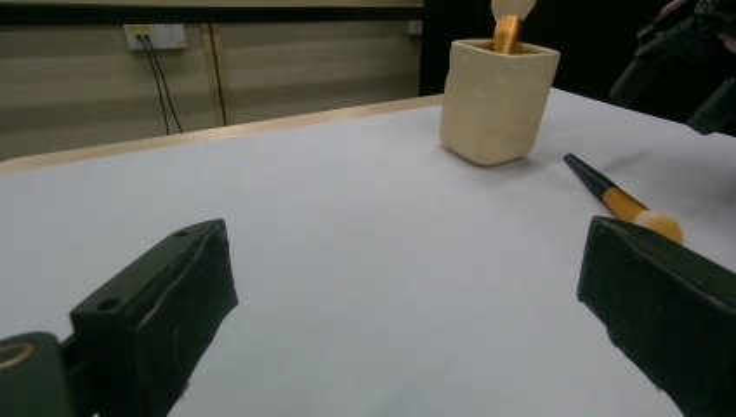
Q1. Point (323,247) — depth?
A. 10.3 in B. 19.7 in C. 5.4 in
A1. A

Q2. Say how far point (63,52) is from point (155,75).
A. 14.8 in B. 9.5 in
A2. B

Q3. Point (63,52) and point (509,33): which one is nearer to the camera?
A. point (509,33) B. point (63,52)
A3. A

Q4. If you measured straight from point (603,73) to point (323,247) with a ruler, what would you get?
A. 22.7 in B. 38.9 in
A4. B

Q5. Range to point (554,174)?
A. 23.9 in B. 14.8 in
A5. B

